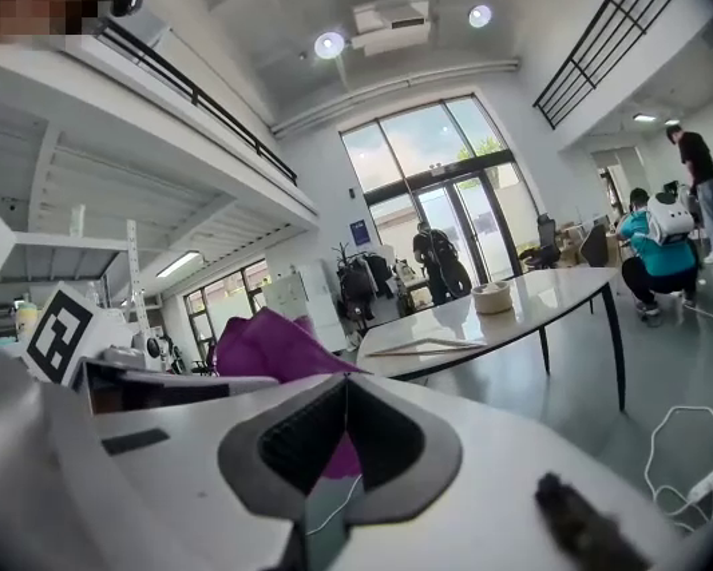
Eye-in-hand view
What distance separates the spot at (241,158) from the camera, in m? about 1.77 m
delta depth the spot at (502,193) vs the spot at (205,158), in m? about 2.32 m
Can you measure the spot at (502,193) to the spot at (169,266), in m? about 6.67 m
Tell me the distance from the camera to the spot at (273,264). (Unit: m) about 4.16 m
